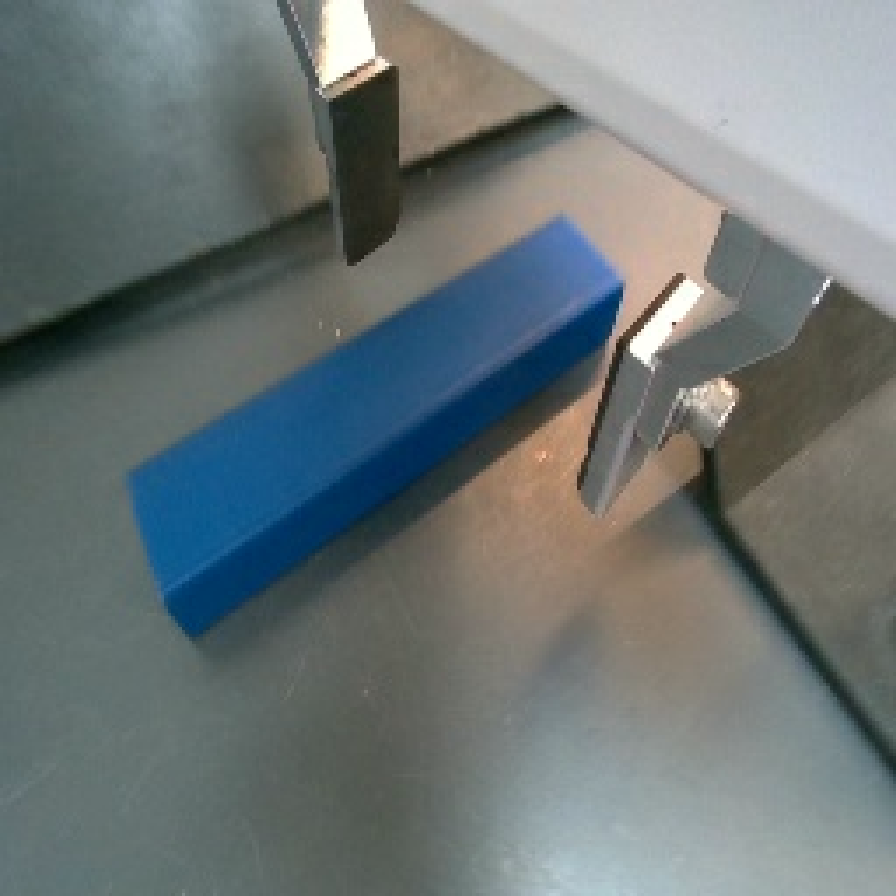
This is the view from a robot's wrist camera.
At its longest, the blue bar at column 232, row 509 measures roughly 6 inches.
